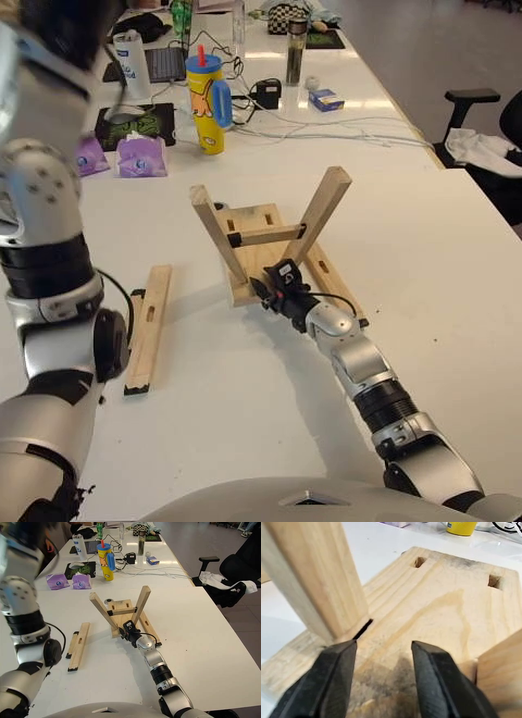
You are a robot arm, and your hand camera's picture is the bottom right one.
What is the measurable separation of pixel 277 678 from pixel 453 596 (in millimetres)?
159

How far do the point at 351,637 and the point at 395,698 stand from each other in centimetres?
5.2

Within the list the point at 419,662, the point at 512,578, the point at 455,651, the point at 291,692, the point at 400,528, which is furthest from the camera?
the point at 400,528

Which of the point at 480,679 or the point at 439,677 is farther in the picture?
the point at 480,679

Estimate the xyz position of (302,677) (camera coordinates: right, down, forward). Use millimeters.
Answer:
(-34, 22, 59)

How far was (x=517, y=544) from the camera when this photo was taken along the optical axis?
459 millimetres

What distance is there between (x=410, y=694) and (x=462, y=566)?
0.186 meters

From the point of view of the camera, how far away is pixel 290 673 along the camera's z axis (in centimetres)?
9.0

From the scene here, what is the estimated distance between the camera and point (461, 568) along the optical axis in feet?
0.718

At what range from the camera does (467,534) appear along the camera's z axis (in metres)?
0.468

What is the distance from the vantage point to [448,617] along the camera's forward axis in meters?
0.145

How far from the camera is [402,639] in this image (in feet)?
0.398

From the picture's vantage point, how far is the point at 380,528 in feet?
1.390

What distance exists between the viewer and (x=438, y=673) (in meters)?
0.063

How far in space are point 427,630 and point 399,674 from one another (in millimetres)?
46

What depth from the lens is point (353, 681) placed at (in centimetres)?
9.2

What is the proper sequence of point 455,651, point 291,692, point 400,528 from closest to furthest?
point 291,692, point 455,651, point 400,528

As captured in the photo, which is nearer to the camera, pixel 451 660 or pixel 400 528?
pixel 451 660

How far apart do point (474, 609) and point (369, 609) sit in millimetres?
93

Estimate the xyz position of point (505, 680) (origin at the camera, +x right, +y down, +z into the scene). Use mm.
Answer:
(55, 29, 82)

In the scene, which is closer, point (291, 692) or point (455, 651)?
point (291, 692)

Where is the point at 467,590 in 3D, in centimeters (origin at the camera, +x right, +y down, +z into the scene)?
(7.6, -2.8, 17.9)

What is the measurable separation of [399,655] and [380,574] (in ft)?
0.354
